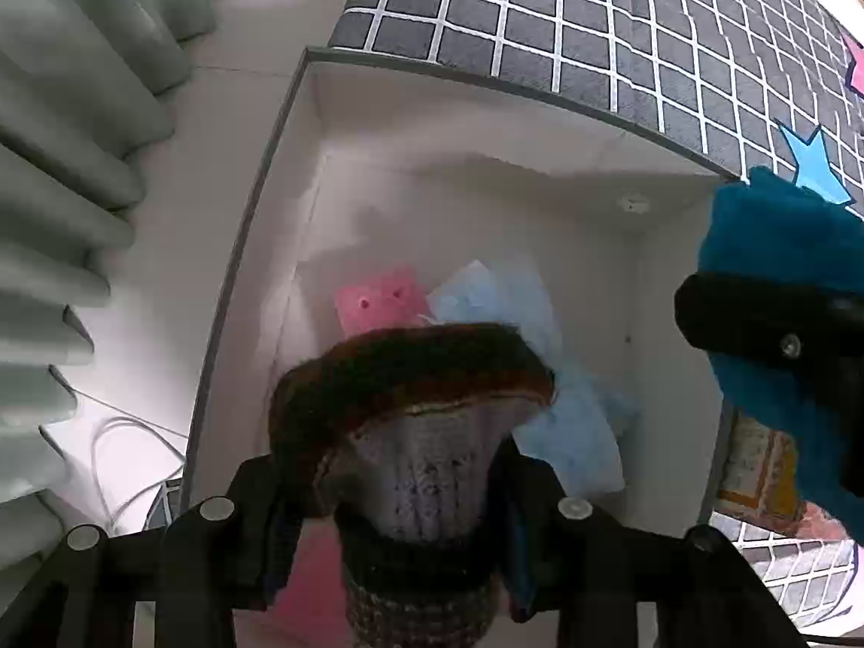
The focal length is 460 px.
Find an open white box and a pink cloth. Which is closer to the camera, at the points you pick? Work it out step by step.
Open white box: at (286, 153), depth: about 17.2 cm
Pink cloth: at (376, 304), depth: about 21.7 cm
Compare the depths: 17.2 < 21.7
Closer: open white box
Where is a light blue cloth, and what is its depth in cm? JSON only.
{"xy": [512, 304], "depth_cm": 21.3}
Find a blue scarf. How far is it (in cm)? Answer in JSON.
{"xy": [790, 274], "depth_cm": 7.1}
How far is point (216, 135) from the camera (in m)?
0.824
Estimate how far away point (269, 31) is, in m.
0.860
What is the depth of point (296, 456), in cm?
7.8
